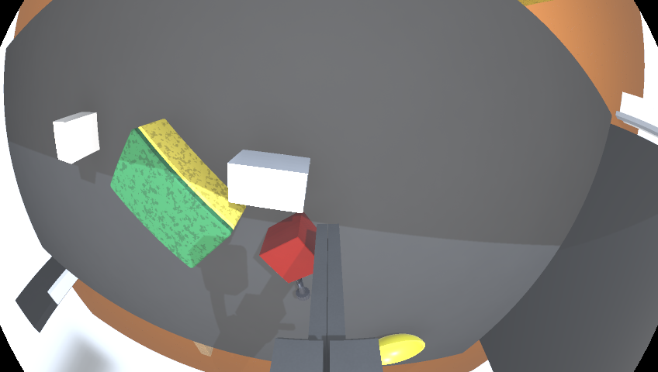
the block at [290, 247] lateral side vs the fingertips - Left.
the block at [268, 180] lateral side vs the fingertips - Left.
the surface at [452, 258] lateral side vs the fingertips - Right.
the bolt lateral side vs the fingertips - Left.
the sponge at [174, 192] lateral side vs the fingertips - Left.
